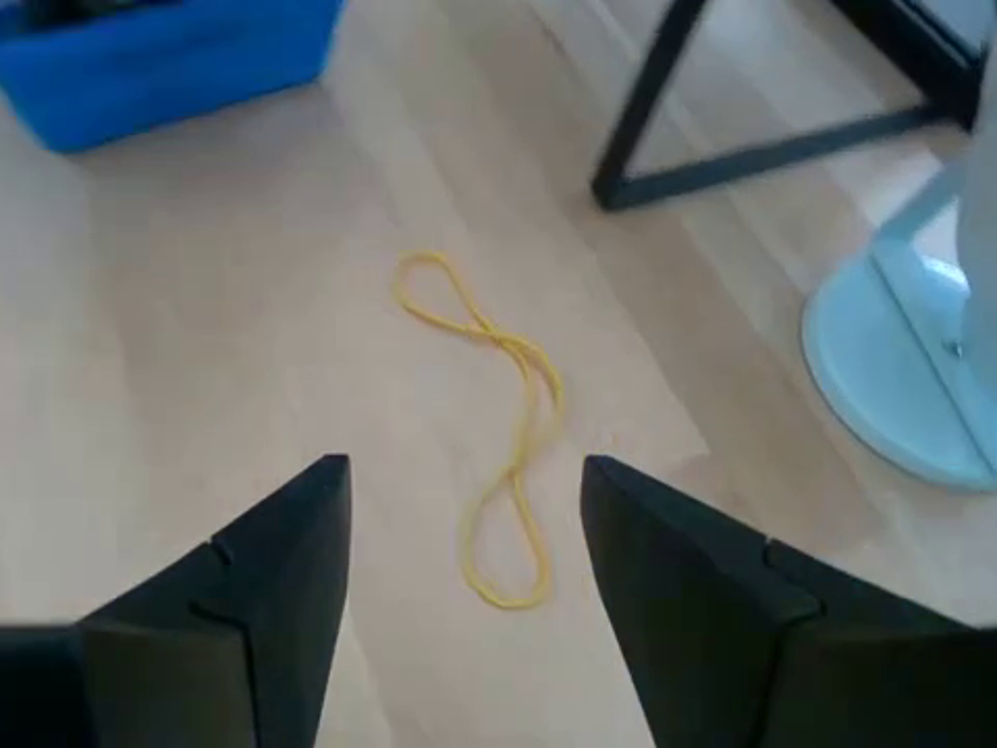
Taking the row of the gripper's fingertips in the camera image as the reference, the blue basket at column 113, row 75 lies above it.
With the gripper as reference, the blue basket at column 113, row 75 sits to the left.
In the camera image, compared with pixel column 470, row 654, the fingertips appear higher.
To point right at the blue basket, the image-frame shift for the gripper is up.
